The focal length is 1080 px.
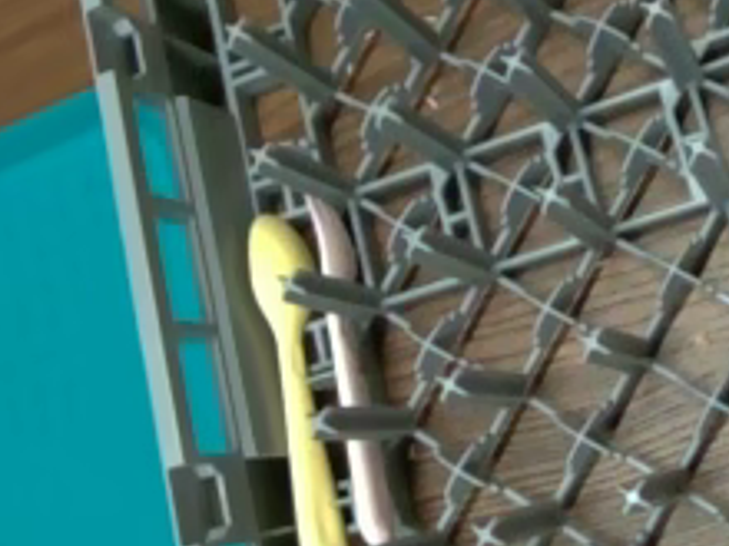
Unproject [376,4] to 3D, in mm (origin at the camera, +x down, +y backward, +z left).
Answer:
(-106, -425, -6)

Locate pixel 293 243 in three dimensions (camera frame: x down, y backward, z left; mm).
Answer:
(-13, -478, 29)

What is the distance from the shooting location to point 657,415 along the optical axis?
42.4 cm

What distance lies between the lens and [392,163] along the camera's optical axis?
0.49 metres

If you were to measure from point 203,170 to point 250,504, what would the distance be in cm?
14.3

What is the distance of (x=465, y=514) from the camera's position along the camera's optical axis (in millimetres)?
449

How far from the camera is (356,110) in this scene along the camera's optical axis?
500 millimetres

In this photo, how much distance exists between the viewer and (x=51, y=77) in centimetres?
59.4

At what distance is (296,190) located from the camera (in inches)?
19.51

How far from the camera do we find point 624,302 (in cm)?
43.5

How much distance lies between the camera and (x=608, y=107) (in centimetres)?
43.9

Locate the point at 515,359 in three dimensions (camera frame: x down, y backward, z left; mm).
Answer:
(36, -451, -65)

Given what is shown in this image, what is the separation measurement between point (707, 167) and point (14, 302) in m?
0.37

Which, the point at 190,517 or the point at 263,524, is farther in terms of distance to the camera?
the point at 263,524

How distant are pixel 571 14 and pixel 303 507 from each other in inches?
9.38

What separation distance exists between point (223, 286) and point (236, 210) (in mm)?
42

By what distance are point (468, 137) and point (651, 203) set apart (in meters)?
0.08

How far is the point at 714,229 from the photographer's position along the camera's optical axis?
41.8 cm
